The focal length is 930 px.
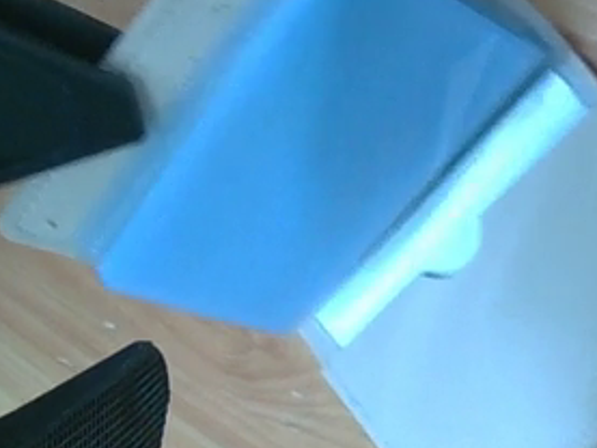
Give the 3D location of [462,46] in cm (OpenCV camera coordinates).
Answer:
(3.4, -3.6, 18.8)

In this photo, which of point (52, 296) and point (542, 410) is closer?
point (542, 410)

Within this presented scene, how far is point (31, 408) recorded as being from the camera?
117 mm

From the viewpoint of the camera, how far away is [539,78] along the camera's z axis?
0.20 m

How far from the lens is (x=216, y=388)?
10.97 inches

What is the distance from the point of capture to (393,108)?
19.4 cm

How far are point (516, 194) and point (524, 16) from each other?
4.0 cm

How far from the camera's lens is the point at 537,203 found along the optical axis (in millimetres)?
209

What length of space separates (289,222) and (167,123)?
3.7cm

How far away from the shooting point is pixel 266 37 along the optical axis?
174 mm

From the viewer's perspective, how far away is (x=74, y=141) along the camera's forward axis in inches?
7.29

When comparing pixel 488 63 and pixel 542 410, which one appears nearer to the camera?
pixel 488 63

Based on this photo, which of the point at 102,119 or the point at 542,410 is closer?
the point at 102,119

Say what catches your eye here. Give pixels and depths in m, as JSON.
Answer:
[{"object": "pale whitish strip", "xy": [449, 216], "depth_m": 0.220}]

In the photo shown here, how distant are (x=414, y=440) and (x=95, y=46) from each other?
12.5 centimetres

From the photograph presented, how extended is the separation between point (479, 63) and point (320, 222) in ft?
0.17

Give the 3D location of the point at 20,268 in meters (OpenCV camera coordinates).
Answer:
(-0.090, 0.015, 0.320)

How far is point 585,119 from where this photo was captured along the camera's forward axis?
20.1 cm
